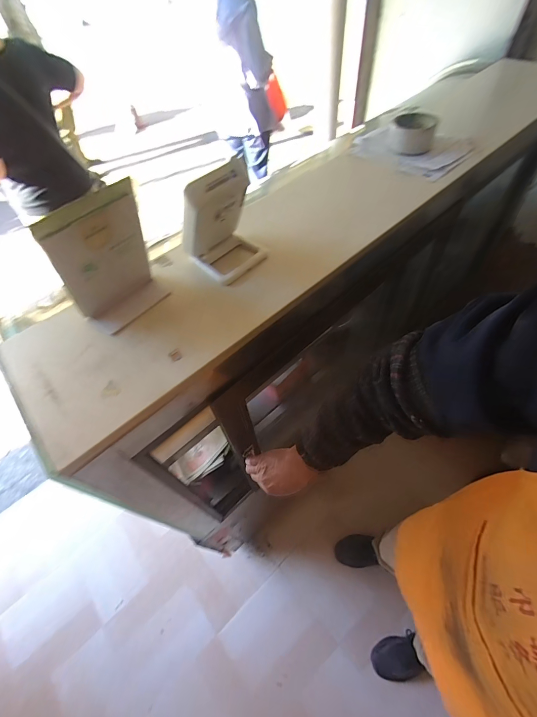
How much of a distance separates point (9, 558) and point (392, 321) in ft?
5.882

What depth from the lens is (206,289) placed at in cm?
47.9

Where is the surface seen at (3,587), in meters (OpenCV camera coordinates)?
(-1.073, 0.924, 1.287)

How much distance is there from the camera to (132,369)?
39.3 cm

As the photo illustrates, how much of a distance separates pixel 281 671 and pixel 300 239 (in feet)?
4.788

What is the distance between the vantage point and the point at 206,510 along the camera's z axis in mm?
726

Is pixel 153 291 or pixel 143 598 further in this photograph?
pixel 143 598

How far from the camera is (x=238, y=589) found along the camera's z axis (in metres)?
1.272

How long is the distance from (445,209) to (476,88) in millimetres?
641

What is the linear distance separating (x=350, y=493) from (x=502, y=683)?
3.341 feet

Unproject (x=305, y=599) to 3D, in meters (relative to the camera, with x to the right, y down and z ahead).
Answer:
(0.144, 0.932, 1.233)

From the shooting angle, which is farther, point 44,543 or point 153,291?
point 44,543

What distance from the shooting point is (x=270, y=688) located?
3.729 feet

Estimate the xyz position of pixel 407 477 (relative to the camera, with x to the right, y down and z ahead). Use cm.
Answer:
(55.5, 47.4, 127.3)

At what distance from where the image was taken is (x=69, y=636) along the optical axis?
3.943ft

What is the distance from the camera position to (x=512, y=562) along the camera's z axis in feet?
1.004

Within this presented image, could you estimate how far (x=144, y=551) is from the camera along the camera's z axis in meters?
1.320

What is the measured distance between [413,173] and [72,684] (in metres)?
1.884

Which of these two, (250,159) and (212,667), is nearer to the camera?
(212,667)

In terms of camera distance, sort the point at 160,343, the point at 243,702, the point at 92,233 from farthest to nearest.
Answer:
the point at 243,702, the point at 160,343, the point at 92,233

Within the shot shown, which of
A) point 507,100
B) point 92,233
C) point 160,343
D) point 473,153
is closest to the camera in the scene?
point 92,233

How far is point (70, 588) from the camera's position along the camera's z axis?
4.152 ft

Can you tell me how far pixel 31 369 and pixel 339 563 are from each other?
1.325m
